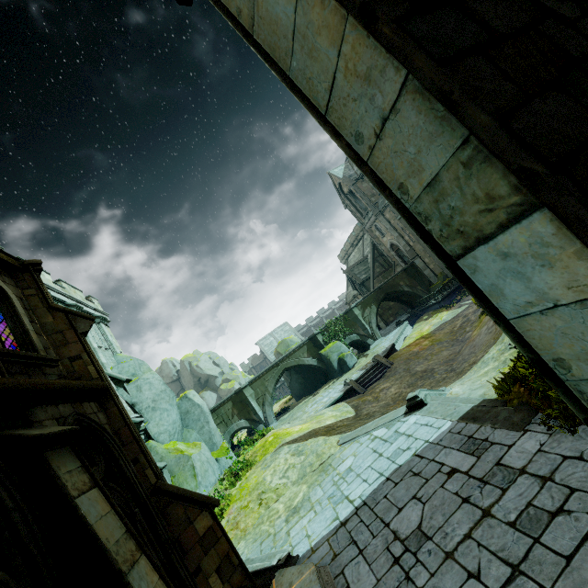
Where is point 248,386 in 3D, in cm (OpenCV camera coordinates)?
(-457, 927, 2953)

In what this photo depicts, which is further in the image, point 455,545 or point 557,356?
point 455,545

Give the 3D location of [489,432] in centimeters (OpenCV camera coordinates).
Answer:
(428, 303, 645)

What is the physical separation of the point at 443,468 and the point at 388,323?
36508 mm

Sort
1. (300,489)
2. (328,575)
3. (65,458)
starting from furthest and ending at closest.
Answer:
(300,489)
(328,575)
(65,458)

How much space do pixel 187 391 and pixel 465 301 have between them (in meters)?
25.1

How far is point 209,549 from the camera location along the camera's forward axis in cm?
596

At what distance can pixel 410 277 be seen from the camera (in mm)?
35281

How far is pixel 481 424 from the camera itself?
687 cm

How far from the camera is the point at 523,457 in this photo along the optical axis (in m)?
5.21

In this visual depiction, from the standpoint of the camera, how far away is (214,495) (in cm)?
1328

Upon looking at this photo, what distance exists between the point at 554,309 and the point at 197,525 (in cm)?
726

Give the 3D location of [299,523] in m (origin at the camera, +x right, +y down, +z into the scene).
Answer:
(0.17, 6.57, 8.42)

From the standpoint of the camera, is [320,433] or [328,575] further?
[320,433]

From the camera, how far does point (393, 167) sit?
237 centimetres

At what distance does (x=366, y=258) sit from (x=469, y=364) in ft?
113

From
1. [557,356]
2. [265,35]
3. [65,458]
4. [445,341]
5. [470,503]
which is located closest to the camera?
[557,356]

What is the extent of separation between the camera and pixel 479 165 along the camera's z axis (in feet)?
5.94

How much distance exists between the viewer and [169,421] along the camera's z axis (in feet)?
57.8

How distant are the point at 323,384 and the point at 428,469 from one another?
25.0 m

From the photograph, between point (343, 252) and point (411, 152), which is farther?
point (343, 252)

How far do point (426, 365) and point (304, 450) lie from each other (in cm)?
916

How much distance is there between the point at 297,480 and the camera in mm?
11398
